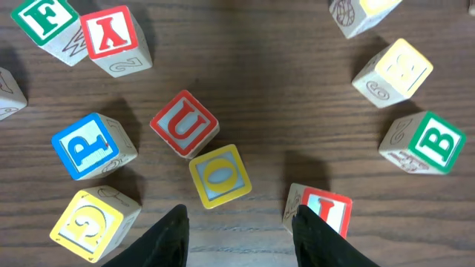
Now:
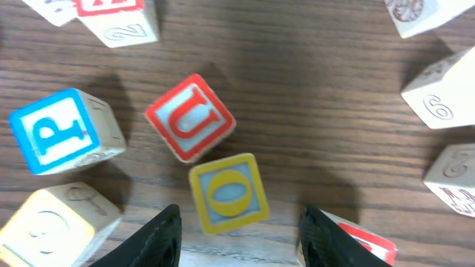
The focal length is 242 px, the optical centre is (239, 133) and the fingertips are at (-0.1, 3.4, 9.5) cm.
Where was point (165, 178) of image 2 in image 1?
[171, 174]
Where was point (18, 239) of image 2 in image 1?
[68, 228]
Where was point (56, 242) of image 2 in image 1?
[96, 228]
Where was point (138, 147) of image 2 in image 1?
[147, 153]
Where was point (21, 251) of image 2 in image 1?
[72, 237]
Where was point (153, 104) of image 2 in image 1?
[154, 117]
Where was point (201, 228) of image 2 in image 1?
[202, 204]
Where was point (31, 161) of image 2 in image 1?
[71, 170]
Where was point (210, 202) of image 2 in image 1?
[206, 184]
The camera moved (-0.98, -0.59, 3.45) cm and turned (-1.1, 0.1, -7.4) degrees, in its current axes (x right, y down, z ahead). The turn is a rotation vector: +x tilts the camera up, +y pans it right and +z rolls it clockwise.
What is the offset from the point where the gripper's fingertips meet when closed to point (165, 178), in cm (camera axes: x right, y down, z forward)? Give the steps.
Match in image 1: (171, 174)
Lens distortion: small
Corrected for the turn = (171, 174) rotated by (1.1, -0.1, 7.4) degrees = (166, 160)
Parallax in y = 160 - 178 = -18 px
Pixels from centre = 160 - 133 = 27 px
Depth = (focal length * move down - pixels from centre * move ahead) / parallax = (242 * (-0.59) - 27 * 3.45) / (-18) = (-142.78 - 93.15) / (-18) = -235.93 / (-18) = 13.1 cm
Right of the camera = (x - centre x) * depth / focal length = (165 - 239) * 13.1 / 242 = -4.0 cm
Down from the camera = (y - centre y) * depth / focal length = (178 - 133) * 13.1 / 242 = 2.4 cm
From the fingertips = (right, down, depth) - fingertips = (-4.0, 2.4, 13.1) - (-0.1, 3.4, 9.5) = (-3.9, -1.0, 3.6) cm
Would closing now pinch that exact spot? no
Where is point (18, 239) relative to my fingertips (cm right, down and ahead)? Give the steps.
Match in image 1: (68, 228)
Lens distortion: small
Corrected for the turn = (68, 228) rotated by (1.1, -0.1, 7.4) degrees = (58, 200)
Parallax in x = 58 - 18 = 40 px
Pixels from centre = 58 - 239 = -181 px
Depth = (focal length * move right - pixels from centre * move ahead) / parallax = (242 * (-0.98) - (-181) * 3.45) / 40 = (-237.16 - (-624.45)) / 40 = 387.29 / 40 = 9.7 cm
Right of the camera = (x - centre x) * depth / focal length = (18 - 239) * 9.7 / 242 = -8.9 cm
Down from the camera = (y - centre y) * depth / focal length = (239 - 133) * 9.7 / 242 = 4.2 cm
From the fingertips = (right, down, depth) - fingertips = (-8.9, 4.2, 9.7) - (-0.1, 3.4, 9.5) = (-8.8, 0.8, 0.2) cm
Would closing now pinch that exact spot? no
